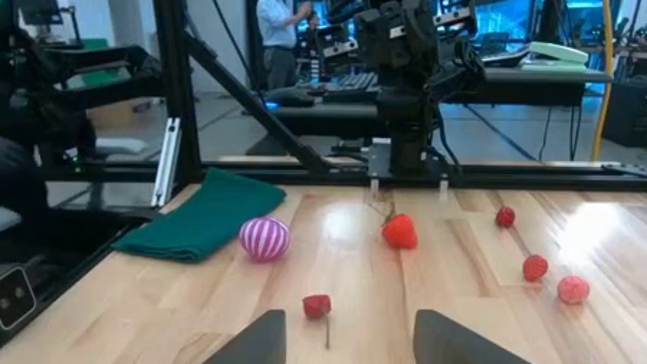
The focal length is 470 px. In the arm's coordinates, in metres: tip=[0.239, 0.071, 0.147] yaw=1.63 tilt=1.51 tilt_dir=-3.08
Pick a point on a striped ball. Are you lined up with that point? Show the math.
Striped ball: at (263, 232)
Where the gripper would land if lowered vertically: below the image
Gap right in the image ≈ -0.068 m
Gap up in the image ≈ 0.372 m
Image right, in the arm's axes = (cos(yaw), sin(yaw)) = (cos(1.63), sin(1.63)) = (-0.059, 0.998)
Image up, in the arm's axes = (-sin(yaw), cos(yaw)) = (-0.998, -0.059)
Move = gap right × image right + gap up × image up = -0.068 × (-0.059, 0.998) + 0.372 × (-0.998, -0.059) = (-0.367, -0.090) m
Goal = tip + move = (0.239, 0.071) + (-0.367, -0.090) = (-0.128, -0.019) m
Distance to move = √((-0.367)² + (-0.090)²) = 0.378 m
Lined up (within 0.02 m)? 0.378 ≥ 0.02, so no
